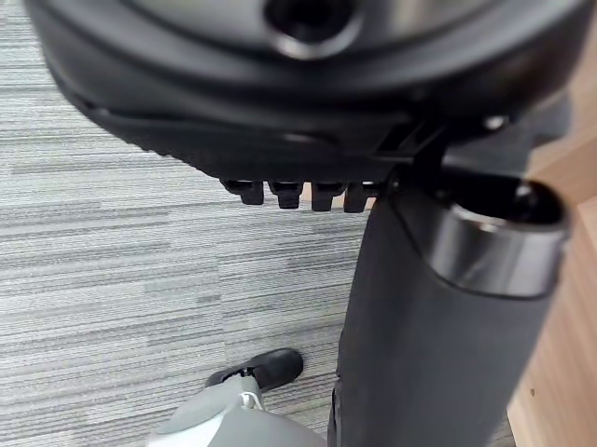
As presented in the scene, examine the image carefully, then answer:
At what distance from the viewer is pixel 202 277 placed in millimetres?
591

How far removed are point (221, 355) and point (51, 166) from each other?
1.787 feet

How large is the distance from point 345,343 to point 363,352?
11 millimetres

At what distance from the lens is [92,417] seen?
0.486 meters

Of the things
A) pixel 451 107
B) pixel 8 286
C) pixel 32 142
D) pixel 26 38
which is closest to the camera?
pixel 451 107

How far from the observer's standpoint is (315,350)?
23.35 inches

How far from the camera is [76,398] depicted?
1.602 ft

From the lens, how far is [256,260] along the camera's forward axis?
0.624 meters

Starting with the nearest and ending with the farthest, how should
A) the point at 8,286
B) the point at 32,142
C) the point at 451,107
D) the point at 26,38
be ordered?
the point at 451,107, the point at 8,286, the point at 32,142, the point at 26,38

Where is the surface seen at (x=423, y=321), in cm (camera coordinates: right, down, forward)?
(1.9, 1.4, 4.7)

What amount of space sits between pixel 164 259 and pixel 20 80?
0.560 metres

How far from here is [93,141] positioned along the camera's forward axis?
62.7 cm

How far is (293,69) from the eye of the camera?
0.038 metres

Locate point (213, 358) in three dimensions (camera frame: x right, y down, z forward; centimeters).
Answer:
(-19.3, 23.8, 55.2)

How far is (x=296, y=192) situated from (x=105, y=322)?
0.598 m

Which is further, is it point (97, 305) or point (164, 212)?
point (164, 212)

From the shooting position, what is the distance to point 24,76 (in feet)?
2.079

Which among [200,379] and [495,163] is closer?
[495,163]

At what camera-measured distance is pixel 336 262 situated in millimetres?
658

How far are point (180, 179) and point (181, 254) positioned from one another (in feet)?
0.590

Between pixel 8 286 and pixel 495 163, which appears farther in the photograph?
pixel 8 286

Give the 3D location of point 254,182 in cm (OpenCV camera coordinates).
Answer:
(-2.0, -2.0, 10.0)

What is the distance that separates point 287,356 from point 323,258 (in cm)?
22.6
